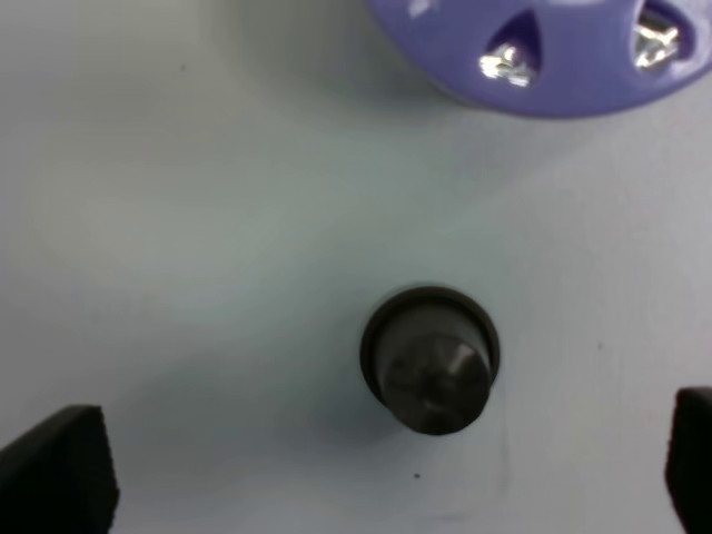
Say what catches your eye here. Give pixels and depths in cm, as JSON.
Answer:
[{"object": "capsule", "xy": [428, 362], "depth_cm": 13.6}]

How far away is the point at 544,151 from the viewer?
155 millimetres

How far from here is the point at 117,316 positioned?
0.165m

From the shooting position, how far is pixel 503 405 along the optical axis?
16.3cm

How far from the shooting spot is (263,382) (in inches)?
6.50

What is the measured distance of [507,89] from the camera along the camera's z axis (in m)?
0.107

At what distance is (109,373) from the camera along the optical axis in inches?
6.55

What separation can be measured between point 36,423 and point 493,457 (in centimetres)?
11.2

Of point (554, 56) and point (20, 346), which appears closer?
point (554, 56)

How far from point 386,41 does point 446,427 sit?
0.086 meters

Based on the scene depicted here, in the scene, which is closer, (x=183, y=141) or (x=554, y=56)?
(x=554, y=56)

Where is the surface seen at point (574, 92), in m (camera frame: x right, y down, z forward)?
(0.034, -0.026, 0.104)

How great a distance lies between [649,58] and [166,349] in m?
0.121

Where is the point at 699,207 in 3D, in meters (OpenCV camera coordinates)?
(0.078, -0.012, 0.155)

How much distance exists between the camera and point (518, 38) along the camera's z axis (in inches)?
4.13

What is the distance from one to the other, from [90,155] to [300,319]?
6.3 centimetres

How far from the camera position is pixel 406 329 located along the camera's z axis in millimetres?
146
